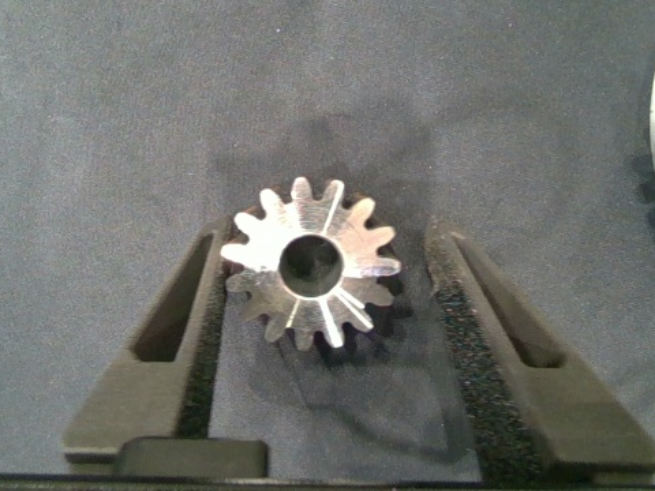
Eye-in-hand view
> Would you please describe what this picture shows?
A small metal gear sits on a dark surface between the two dark fingers of a gripper, with part of another object just visible at the right edge.
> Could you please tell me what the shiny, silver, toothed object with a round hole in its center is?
A metal gear
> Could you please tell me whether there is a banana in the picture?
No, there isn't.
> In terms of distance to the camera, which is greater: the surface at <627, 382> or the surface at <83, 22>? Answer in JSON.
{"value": "surface at <627, 382>"}
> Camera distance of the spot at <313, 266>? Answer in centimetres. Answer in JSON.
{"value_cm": 11.6}
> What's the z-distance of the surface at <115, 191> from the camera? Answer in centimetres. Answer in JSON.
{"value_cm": 12.4}
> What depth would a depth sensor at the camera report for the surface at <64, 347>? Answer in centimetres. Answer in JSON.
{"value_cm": 13.1}
